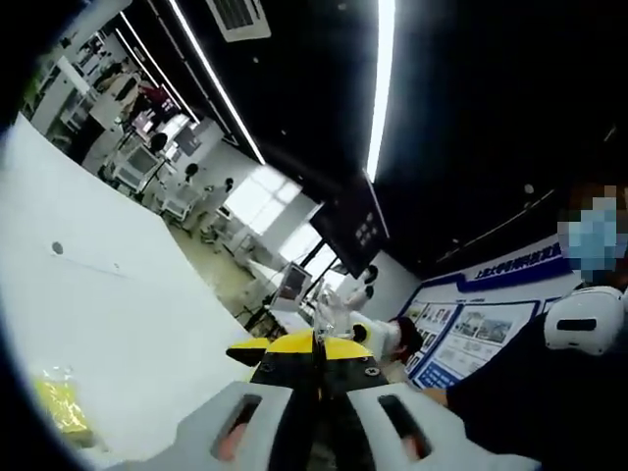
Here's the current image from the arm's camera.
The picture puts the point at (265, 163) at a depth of 5.62 m.
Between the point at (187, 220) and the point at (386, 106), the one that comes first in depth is the point at (386, 106).
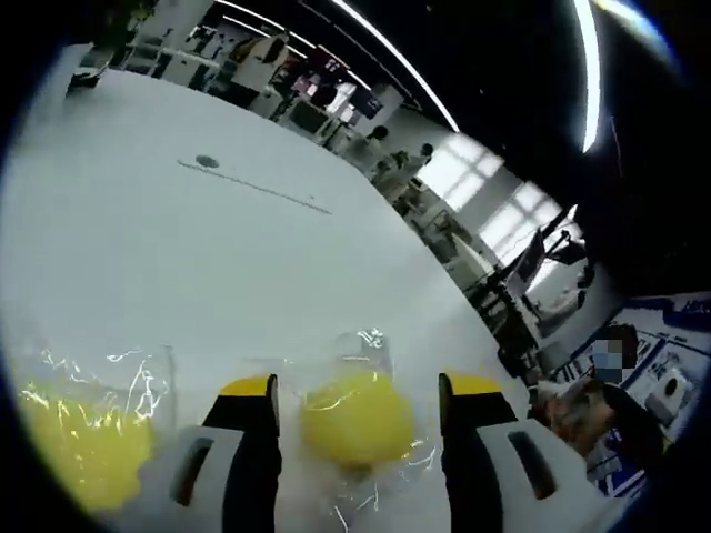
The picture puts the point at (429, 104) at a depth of 4.67 m.
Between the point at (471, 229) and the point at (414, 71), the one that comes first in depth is the point at (414, 71).
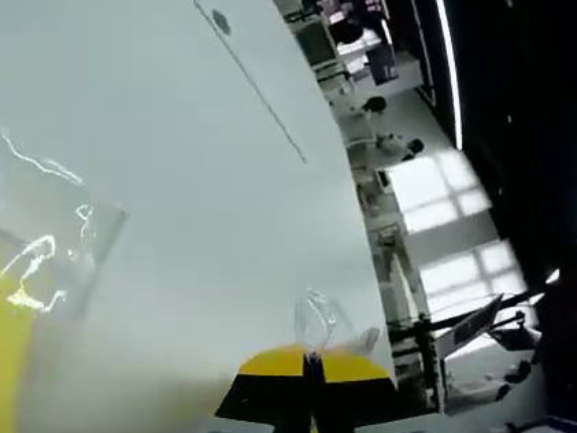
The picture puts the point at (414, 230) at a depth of 4.73 m.
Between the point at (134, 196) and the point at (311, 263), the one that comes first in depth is the point at (134, 196).
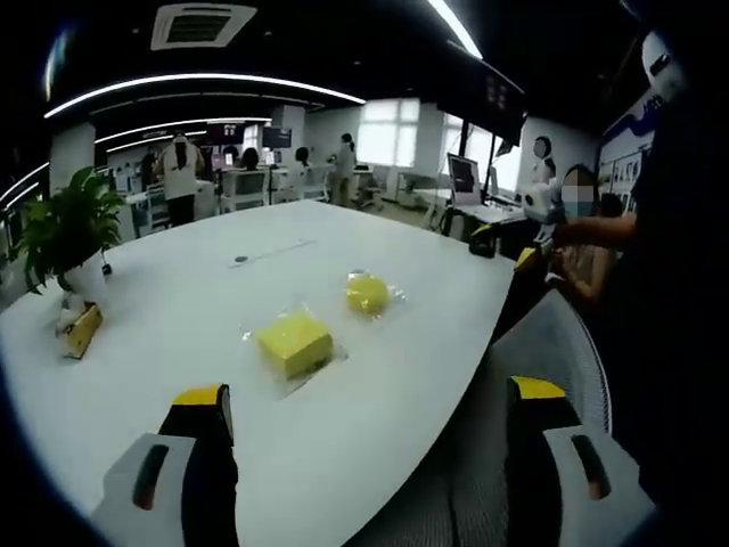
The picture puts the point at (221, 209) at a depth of 2.50 m.
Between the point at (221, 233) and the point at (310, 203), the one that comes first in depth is the point at (221, 233).
